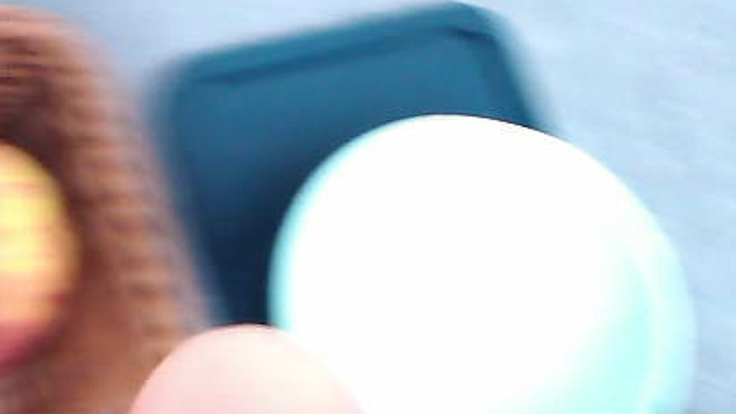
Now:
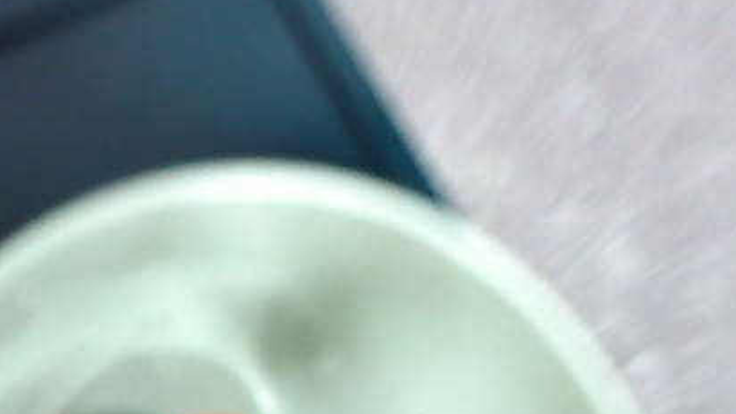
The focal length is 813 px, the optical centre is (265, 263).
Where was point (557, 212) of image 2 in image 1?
[633, 211]
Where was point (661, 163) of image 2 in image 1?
[698, 196]
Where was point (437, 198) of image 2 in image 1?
hidden
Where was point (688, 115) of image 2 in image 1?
[718, 171]
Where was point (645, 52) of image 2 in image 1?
[697, 129]
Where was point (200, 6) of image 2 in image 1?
[444, 51]
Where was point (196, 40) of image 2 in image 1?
[440, 70]
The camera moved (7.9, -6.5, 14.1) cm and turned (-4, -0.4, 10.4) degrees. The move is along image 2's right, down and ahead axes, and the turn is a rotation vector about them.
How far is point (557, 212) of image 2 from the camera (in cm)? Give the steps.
Same point in image 1: (633, 211)
Lens distortion: small
Without the rotation = (633, 211) rotated by (4, 0.4, -10.4) degrees = (623, 87)
Disparity in y = 87 - 212 = -125 px
Pixels from centre = 87 - 263 = -176 px
Depth = (focal length * move down - pixels from centre * move ahead) / disparity = (813 * (-6.5) - (-176) * 14.1) / (-125) = (-5284.5 - (-2481.6)) / (-125) = -2802.9 / (-125) = 22.4 cm
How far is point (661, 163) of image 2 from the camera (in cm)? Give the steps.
Same point in image 1: (698, 196)
Lens distortion: small
Without the rotation = (698, 196) rotated by (4, 0.4, -10.4) degrees = (686, 59)
Disparity in y = 59 - 163 = -104 px
Pixels from centre = 59 - 263 = -204 px
Depth = (focal length * move down - pixels from centre * move ahead) / disparity = (813 * (-6.5) - (-204) * 14.1) / (-104) = (-5284.5 - (-2876.4)) / (-104) = -2408.1 / (-104) = 23.2 cm
